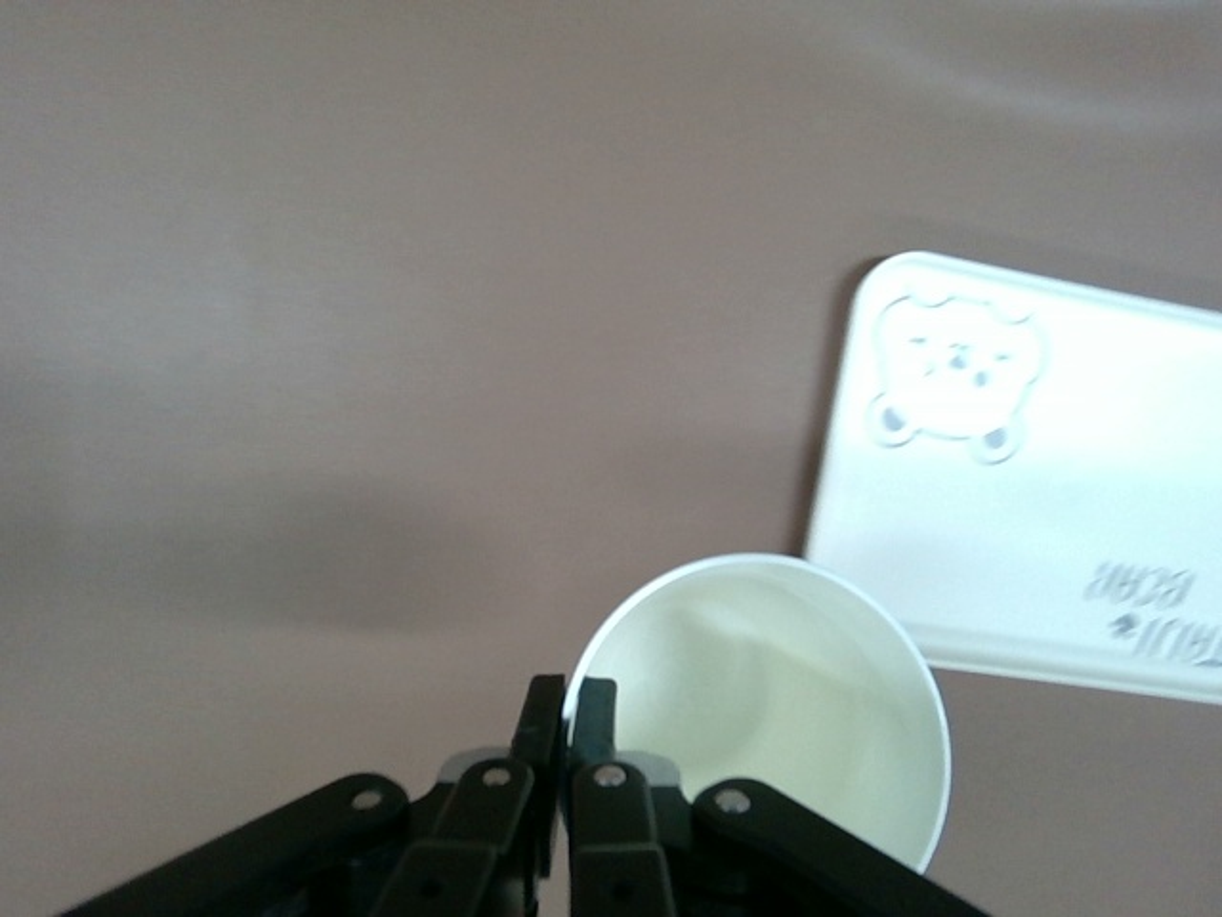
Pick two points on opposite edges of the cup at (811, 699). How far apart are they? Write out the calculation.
Real size ≈ 9.4 cm
Opposite edges: (599, 632), (948, 743)
Size in the image = √((948 - 599)² + (743 - 632)²) = 366 px
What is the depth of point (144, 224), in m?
0.36
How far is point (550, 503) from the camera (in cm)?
39.4
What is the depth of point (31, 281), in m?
0.36
